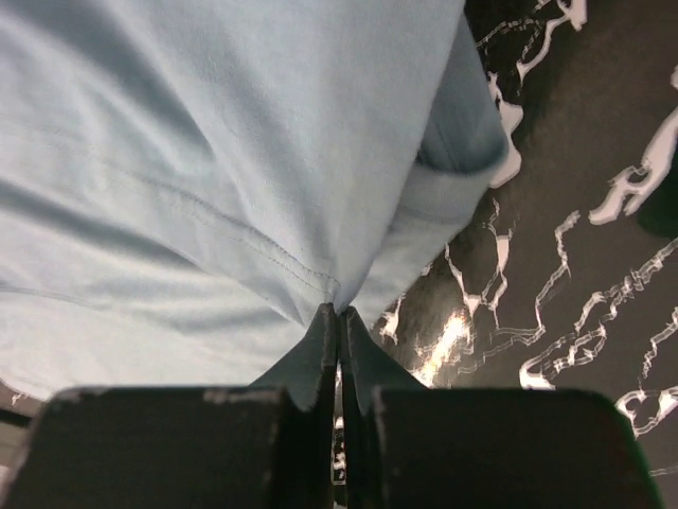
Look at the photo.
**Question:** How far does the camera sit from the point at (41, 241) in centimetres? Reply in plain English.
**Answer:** Around 21 cm.

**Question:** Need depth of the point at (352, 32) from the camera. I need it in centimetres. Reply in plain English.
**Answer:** I'd estimate 12 cm.

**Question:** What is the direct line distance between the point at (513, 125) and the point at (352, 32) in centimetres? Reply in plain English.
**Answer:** Just about 6 cm.

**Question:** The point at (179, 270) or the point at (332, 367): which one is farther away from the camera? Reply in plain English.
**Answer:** The point at (179, 270) is deeper.

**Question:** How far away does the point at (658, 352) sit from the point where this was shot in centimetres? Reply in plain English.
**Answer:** I'd say 19 cm.

